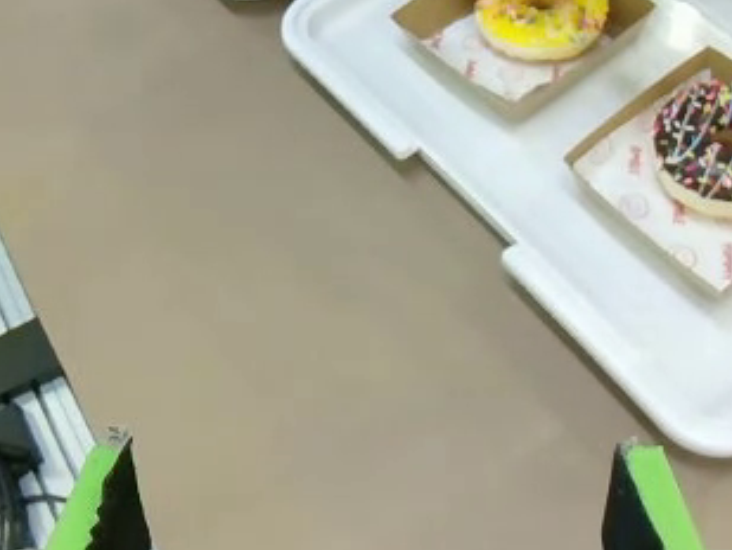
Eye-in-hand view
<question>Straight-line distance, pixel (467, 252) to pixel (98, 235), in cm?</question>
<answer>approximately 25.8 centimeters</answer>
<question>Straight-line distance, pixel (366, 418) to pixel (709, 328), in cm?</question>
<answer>approximately 20.2 centimeters</answer>
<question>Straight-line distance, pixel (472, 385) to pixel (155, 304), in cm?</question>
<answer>approximately 21.2 centimeters</answer>
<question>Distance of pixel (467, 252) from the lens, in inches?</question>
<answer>approximately 20.7 inches</answer>
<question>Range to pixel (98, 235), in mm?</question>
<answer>approximately 585 millimeters</answer>
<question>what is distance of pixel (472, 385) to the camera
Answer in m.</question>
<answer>approximately 0.481 meters</answer>
